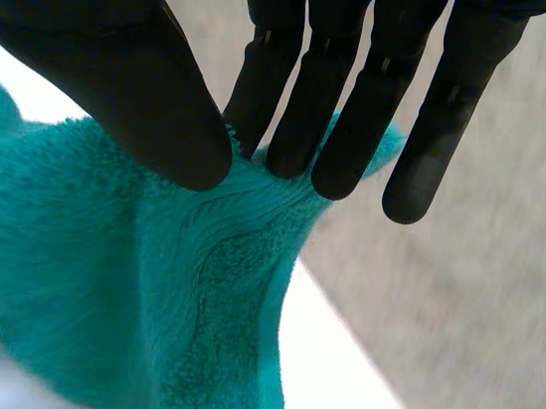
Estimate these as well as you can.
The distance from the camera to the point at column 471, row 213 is 52.8 centimetres.
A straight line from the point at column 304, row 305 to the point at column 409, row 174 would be 46.7 centimetres long.
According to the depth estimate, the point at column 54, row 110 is 43.8 centimetres from the camera.
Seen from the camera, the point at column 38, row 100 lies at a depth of 43.2 centimetres.
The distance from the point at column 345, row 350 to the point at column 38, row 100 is 50.3 centimetres.
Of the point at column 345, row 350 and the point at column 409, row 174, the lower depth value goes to the point at column 409, row 174.
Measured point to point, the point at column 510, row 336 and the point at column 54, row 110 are 63.0 centimetres apart.
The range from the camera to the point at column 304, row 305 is 55.8 centimetres.
